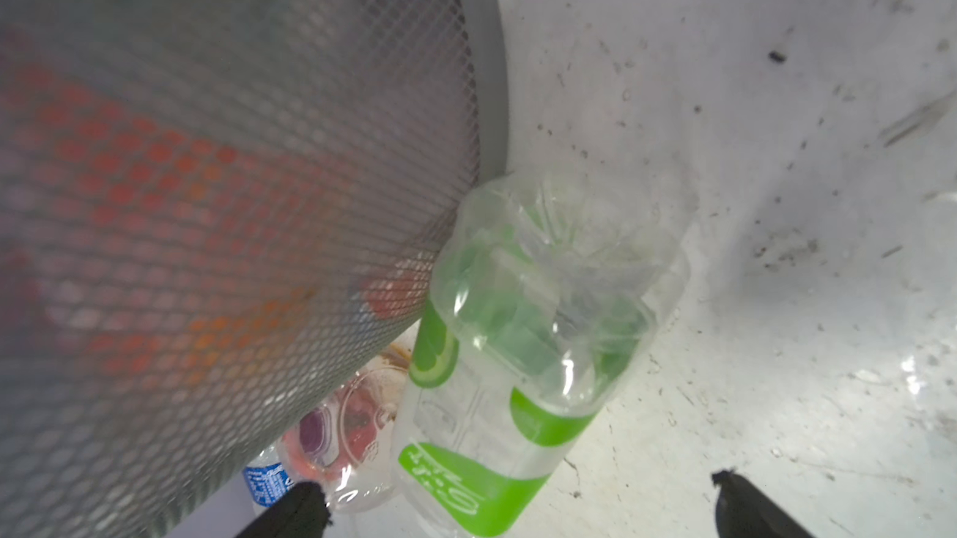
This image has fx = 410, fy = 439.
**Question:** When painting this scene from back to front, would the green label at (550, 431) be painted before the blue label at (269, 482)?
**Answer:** no

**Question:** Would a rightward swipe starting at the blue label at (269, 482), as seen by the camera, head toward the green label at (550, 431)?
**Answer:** yes

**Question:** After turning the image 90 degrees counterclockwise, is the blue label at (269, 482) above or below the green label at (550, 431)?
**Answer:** below

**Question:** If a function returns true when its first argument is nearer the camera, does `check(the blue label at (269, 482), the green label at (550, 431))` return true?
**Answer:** no

